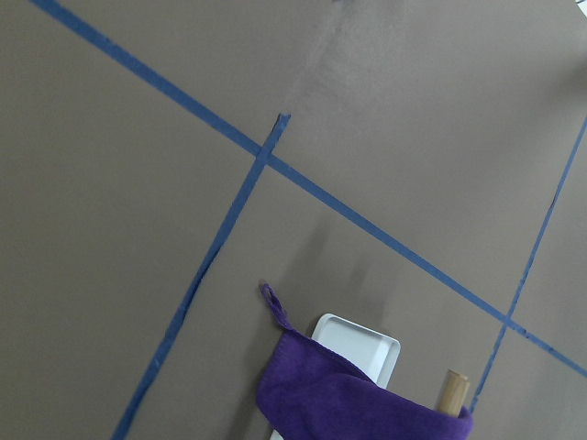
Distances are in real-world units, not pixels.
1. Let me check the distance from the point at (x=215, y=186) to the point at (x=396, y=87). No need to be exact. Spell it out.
eight inches
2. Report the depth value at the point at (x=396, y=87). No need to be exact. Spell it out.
sixteen inches
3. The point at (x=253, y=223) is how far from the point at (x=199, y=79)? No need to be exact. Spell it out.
five inches
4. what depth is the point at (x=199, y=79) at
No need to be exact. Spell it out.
thirteen inches
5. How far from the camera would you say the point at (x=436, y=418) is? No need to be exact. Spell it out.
twelve inches
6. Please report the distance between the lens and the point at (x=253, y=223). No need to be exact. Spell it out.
fourteen inches
